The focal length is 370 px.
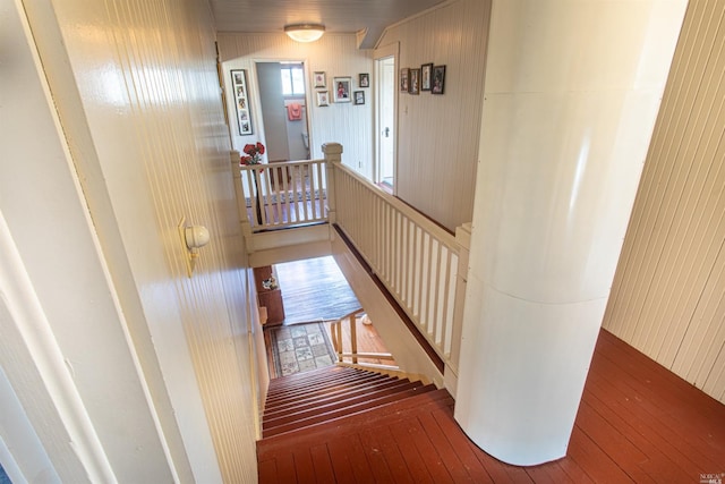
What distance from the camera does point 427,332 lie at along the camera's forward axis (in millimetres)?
2225

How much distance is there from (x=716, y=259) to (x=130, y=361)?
87.4 inches

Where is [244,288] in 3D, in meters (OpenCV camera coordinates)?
(-1.01, 0.40, 3.18)

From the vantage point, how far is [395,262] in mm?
2656

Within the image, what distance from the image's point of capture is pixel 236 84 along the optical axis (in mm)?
5074

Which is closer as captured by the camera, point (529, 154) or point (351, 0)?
point (529, 154)

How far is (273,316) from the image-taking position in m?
5.42

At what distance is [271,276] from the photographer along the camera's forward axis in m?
5.57

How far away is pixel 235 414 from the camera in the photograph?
4.15 ft

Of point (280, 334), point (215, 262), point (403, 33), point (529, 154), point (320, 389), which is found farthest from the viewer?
point (280, 334)

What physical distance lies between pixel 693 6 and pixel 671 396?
1.77 metres

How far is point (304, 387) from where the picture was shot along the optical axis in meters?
3.50

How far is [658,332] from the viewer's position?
78.0 inches

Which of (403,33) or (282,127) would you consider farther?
(282,127)

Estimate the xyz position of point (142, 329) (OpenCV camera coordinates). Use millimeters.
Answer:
(-269, 106, 454)

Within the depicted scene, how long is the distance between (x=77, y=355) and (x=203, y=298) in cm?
53

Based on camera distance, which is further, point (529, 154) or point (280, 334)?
point (280, 334)

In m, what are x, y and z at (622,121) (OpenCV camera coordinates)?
(0.71, -0.33, 1.01)

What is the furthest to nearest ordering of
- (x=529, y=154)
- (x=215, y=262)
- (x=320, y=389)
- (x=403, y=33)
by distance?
1. (x=403, y=33)
2. (x=320, y=389)
3. (x=215, y=262)
4. (x=529, y=154)

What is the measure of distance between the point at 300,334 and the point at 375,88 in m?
3.77

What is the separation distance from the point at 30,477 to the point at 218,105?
2.87 meters

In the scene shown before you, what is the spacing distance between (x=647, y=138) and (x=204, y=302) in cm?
130

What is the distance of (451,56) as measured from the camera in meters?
3.57
